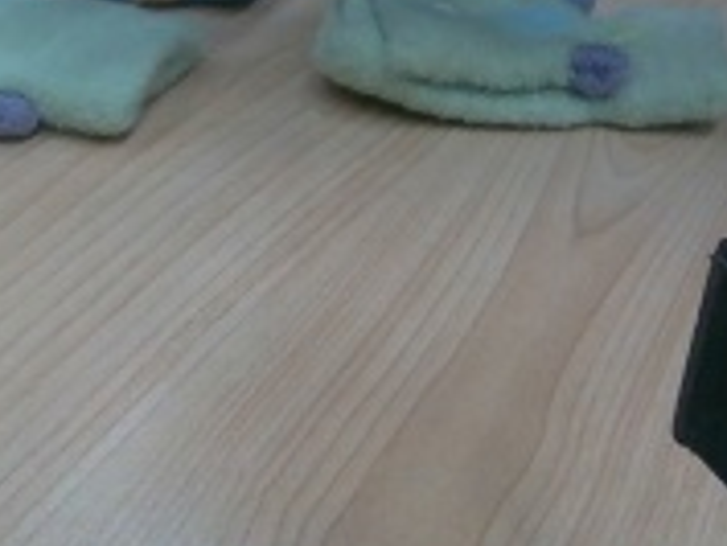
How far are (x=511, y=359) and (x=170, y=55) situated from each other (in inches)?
5.49

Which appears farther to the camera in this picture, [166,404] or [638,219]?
[638,219]

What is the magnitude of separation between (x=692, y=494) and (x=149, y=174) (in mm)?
144

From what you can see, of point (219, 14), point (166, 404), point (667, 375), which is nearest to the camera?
point (166, 404)

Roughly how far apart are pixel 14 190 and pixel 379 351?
0.349 feet

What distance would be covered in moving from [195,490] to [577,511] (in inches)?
2.55

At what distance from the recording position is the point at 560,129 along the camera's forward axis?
0.874ft

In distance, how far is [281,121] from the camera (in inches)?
10.20

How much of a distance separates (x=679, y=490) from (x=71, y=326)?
0.390 ft

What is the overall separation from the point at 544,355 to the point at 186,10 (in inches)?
7.74

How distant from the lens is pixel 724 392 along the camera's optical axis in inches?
3.75

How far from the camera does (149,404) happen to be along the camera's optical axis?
17.0 centimetres

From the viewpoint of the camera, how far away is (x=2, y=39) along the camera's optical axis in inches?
9.88

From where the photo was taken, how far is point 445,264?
0.697 ft

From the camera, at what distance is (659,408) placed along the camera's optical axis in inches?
7.25

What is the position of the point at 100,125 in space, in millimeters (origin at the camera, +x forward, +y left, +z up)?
(240, 73, 41)

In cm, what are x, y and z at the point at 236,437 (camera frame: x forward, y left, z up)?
(16.6, 2.4, -3.1)

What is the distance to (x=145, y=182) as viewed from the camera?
9.06 inches

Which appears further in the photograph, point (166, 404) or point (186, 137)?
point (186, 137)

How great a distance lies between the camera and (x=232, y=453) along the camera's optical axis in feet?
0.536

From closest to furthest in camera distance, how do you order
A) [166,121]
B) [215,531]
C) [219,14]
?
[215,531] < [166,121] < [219,14]

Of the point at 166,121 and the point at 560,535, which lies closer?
the point at 560,535

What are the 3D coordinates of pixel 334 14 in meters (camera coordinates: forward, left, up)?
(0.272, 0.010, 0.078)
